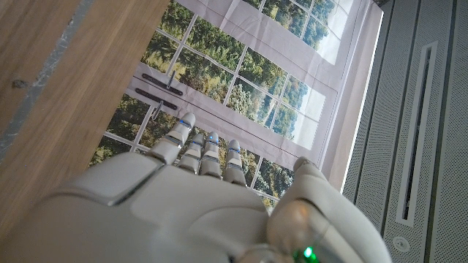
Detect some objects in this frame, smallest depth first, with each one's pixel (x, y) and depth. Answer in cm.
1. window print backdrop: [131, 128]; 47.7 cm
2. window print backdrop: [203, 58]; 55.6 cm

